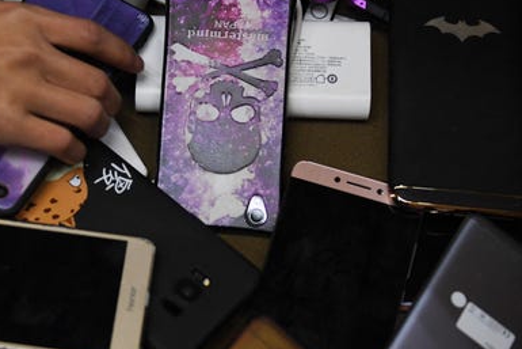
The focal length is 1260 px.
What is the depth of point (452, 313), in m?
0.650
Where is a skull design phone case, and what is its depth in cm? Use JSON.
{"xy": [225, 102], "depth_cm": 74.2}
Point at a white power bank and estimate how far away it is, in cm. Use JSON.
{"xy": [309, 69], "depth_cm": 75.4}
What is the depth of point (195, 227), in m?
0.719
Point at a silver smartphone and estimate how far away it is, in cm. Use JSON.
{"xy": [10, 287], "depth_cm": 69.7}
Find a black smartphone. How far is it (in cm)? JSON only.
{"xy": [461, 93], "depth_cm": 73.0}
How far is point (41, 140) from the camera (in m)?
0.705
